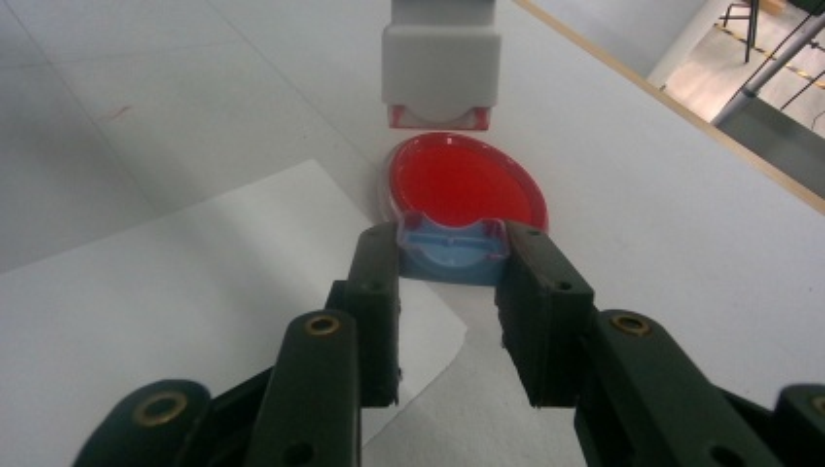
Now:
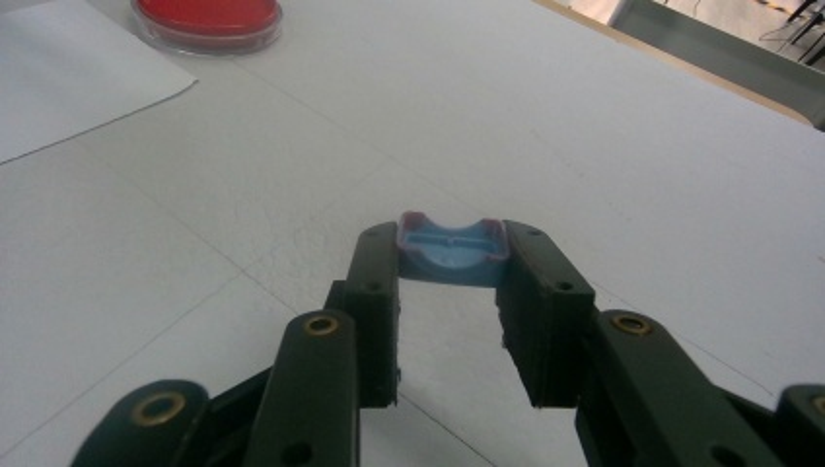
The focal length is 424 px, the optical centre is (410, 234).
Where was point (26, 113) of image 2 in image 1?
hidden
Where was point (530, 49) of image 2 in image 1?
[784, 264]
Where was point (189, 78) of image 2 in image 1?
[457, 326]
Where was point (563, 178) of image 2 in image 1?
out of view
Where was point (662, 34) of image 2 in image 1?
[771, 144]
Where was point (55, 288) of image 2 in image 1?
out of view
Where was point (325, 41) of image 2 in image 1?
[582, 249]
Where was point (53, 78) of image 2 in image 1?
hidden
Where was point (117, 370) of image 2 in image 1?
out of view
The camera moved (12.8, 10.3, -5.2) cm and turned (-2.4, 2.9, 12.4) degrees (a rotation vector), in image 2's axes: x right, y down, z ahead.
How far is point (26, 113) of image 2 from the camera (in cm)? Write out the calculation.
Match in image 1: hidden, so can't triangulate
Depth by eye ≈ 17.4 cm
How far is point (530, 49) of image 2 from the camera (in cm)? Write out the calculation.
Match in image 1: (784, 264)
Lens distortion: small
Corrected for the turn = (784, 264) rotated by (2.4, -2.9, -12.4) degrees = (744, 170)
Parallax in x = 744 − 530 = 214 px
Pixels from centre = 744 − 410 = 334 px
Depth = (focal length × move right − pixels from centre × move ahead) ÷ parallax = (424 × 12.8 − 334 × (-5.2)) ÷ 214 = (5427.2 − (-1736.8)) ÷ 214 = 7164 ÷ 214 = 33.5 cm
